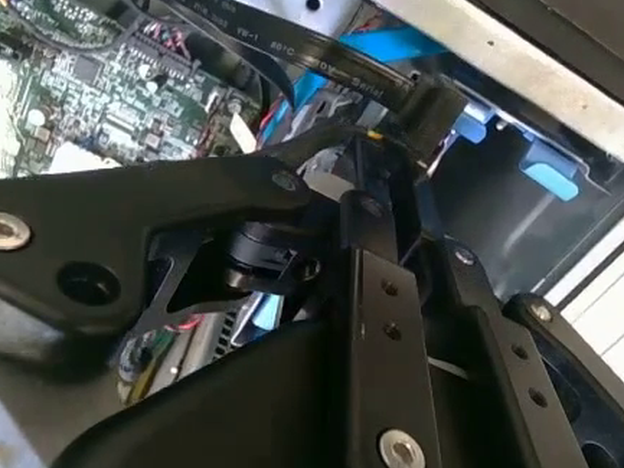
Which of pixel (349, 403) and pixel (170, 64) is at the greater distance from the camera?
Pixel (170, 64) is further away.
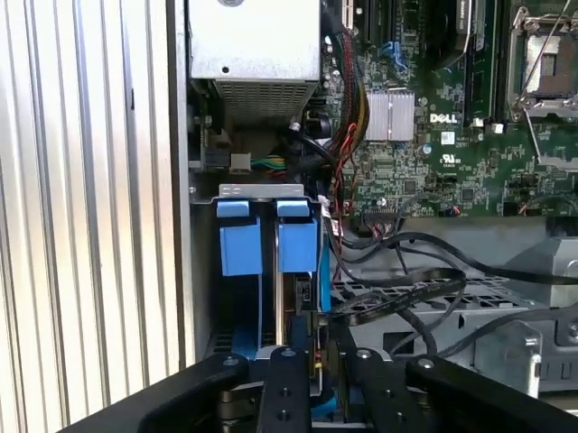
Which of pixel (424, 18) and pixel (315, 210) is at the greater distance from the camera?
Pixel (424, 18) is further away.
